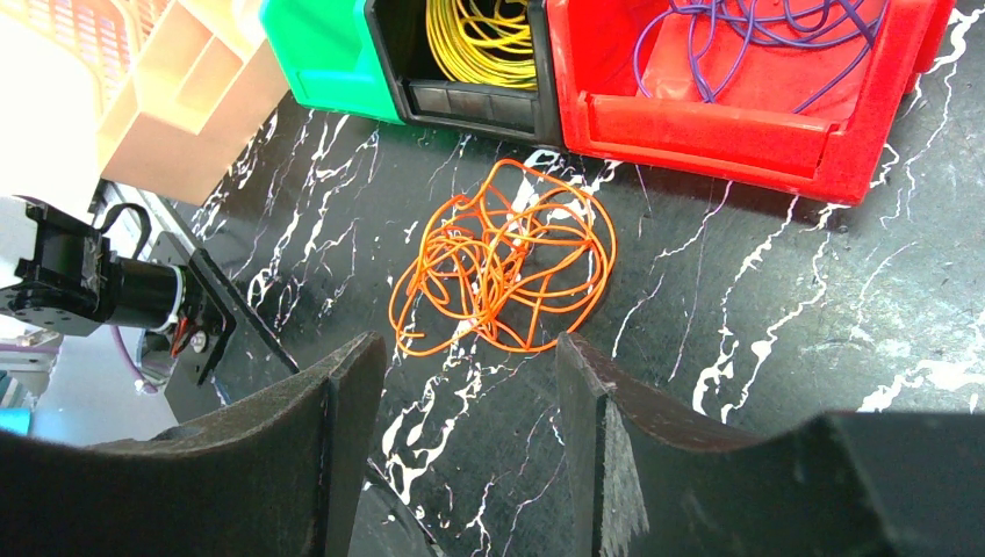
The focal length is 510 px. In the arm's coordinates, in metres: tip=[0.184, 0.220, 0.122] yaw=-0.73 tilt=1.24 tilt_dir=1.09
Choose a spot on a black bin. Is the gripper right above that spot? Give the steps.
Black bin: pixel (494, 110)
Spot straight below the gripper: (609, 374)
Gap right in the image ~ -0.034 m
Gap up in the image ~ 0.132 m
Image right, in the arm's axes = (cos(yaw), sin(yaw)) = (cos(-0.73), sin(-0.73)) = (0.745, -0.667)
Image up, in the arm's axes = (-sin(yaw), cos(yaw)) = (0.667, 0.745)
Move = gap right * image right + gap up * image up = -0.034 * (0.745, -0.667) + 0.132 * (0.667, 0.745) = (0.063, 0.121) m
New position = tip + move = (0.184, 0.220) + (0.063, 0.121) = (0.247, 0.341) m
Length of the move = sqrt(0.063**2 + 0.121**2) = 0.136 m
Lined up (within 0.02 m)? 0.136 >= 0.02, so no
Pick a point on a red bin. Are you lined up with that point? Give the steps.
Red bin: pixel (805, 153)
Spot straight below the gripper: (609, 374)
Gap right in the image ~ 0.092 m
Gap up in the image ~ 0.065 m
Image right, in the arm's axes = (cos(yaw), sin(yaw)) = (cos(-0.73), sin(-0.73)) = (0.745, -0.667)
Image up, in the arm's axes = (-sin(yaw), cos(yaw)) = (0.667, 0.745)
Move = gap right * image right + gap up * image up = 0.092 * (0.745, -0.667) + 0.065 * (0.667, 0.745) = (0.112, -0.013) m
New position = tip + move = (0.184, 0.220) + (0.112, -0.013) = (0.296, 0.207) m
Length of the move = sqrt(0.112**2 + (-0.013)**2) = 0.113 m
Lined up (within 0.02 m)? 0.113 >= 0.02, so no
